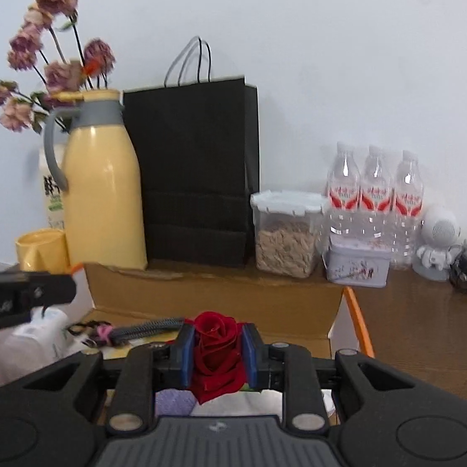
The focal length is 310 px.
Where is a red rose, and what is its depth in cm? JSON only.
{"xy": [219, 373], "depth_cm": 12.8}
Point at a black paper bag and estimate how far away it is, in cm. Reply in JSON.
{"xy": [196, 140], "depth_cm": 50.3}
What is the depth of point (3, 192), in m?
0.847
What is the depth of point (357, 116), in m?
0.497
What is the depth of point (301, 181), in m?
0.575
